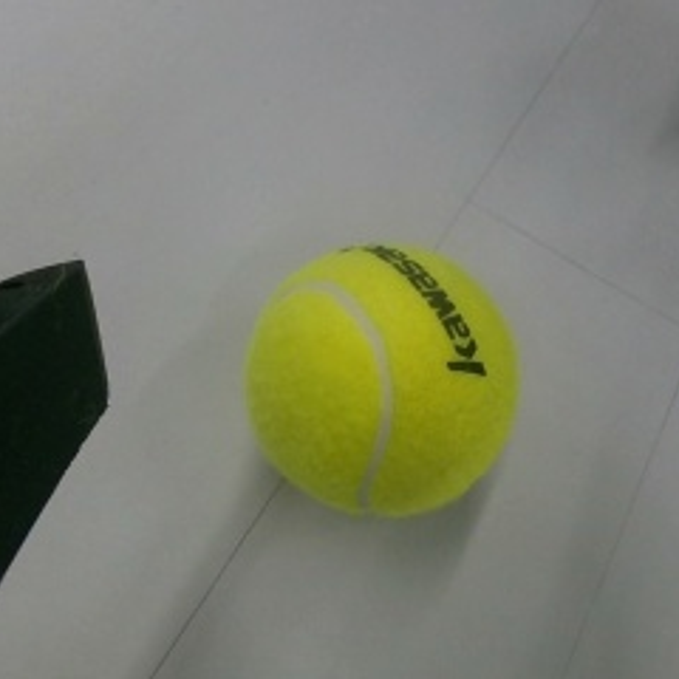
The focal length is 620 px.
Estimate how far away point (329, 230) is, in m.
0.209
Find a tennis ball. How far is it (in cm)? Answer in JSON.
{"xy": [383, 374], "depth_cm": 12.3}
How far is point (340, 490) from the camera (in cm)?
13.3
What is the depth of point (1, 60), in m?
0.219
